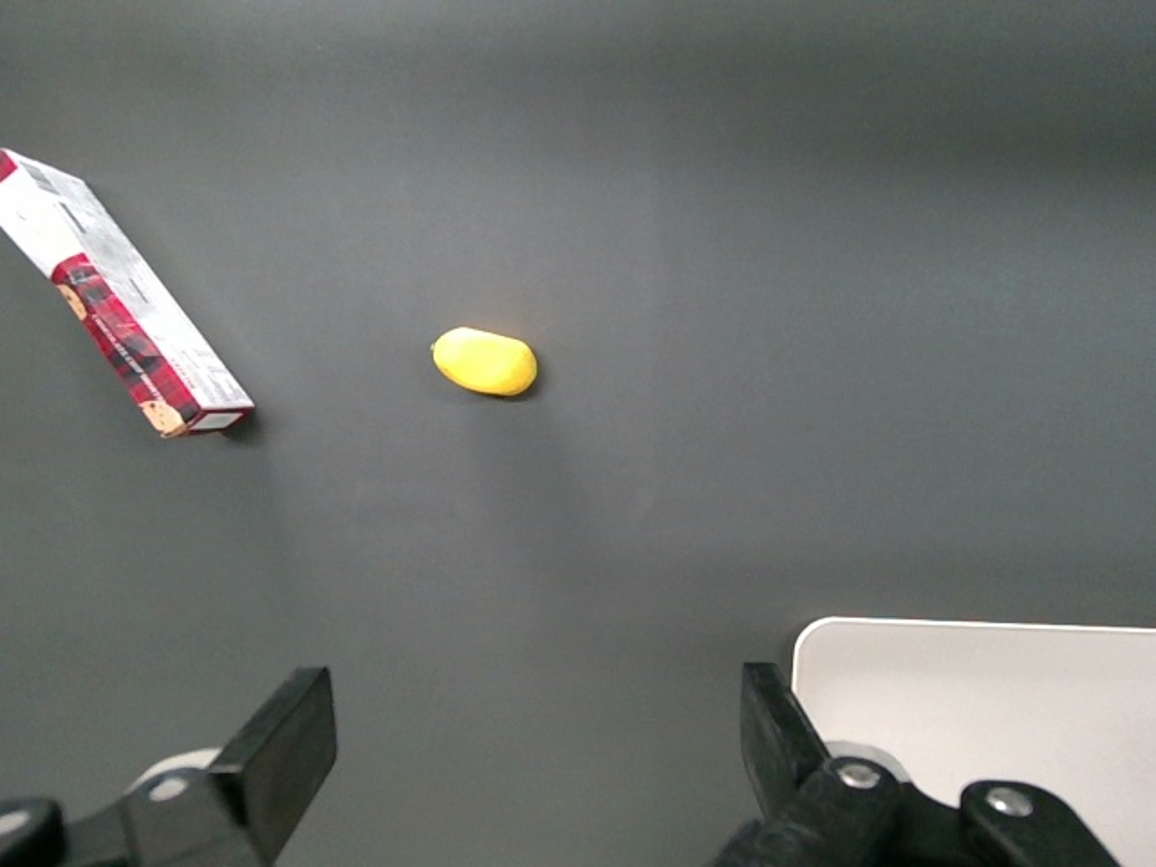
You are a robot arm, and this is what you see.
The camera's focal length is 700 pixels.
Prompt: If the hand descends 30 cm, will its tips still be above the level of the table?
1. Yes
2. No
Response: 1

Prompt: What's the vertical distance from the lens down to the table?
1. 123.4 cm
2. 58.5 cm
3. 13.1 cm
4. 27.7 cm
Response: 2

